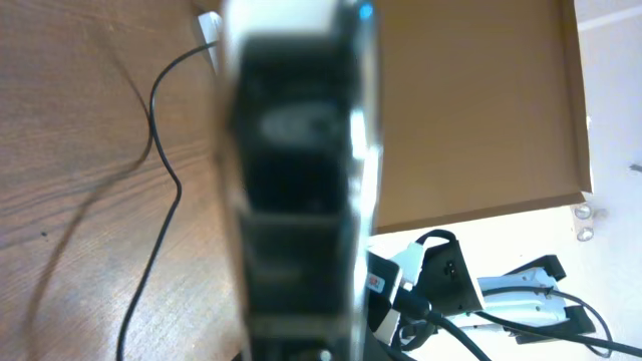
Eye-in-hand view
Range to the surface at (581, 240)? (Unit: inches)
98.4 in
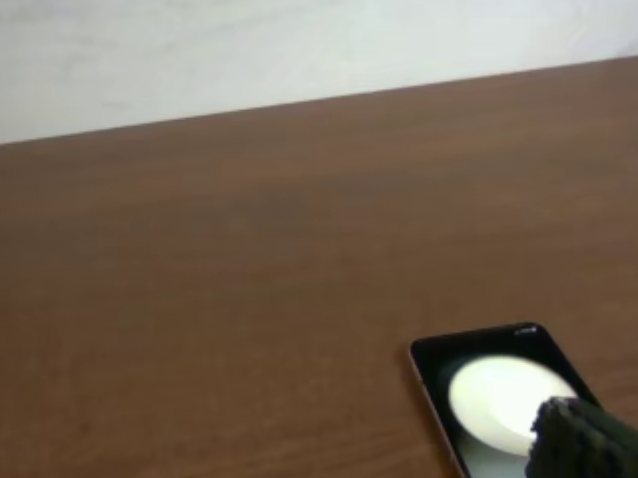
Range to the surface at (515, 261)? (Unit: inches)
15.9 in
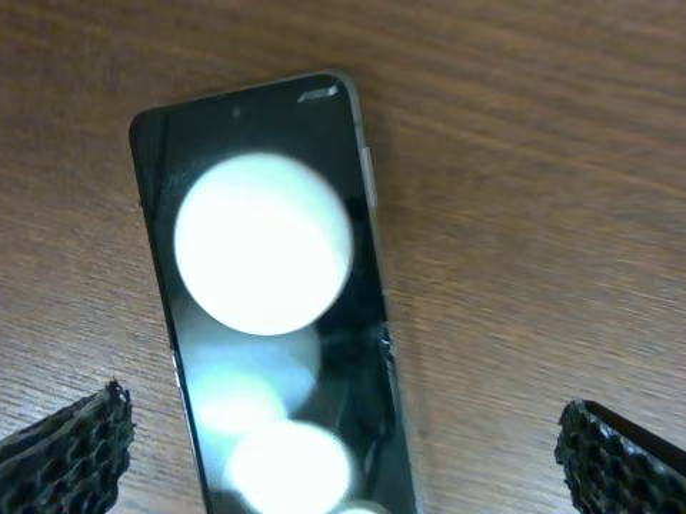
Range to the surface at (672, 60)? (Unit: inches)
5.2 in
